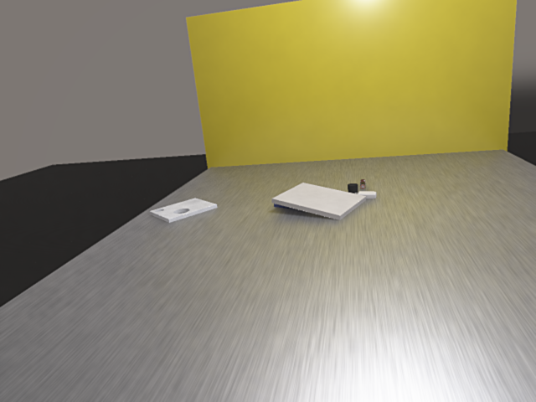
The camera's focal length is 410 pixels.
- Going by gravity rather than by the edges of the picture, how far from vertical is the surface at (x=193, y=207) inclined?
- Approximately 89°.
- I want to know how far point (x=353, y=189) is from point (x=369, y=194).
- Approximately 5.6 centimeters.
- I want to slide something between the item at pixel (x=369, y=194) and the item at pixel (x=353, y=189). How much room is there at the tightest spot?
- Approximately 1.4 centimeters.
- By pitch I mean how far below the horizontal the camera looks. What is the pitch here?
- Approximately 16°.
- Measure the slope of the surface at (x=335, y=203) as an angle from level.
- Approximately 8°.
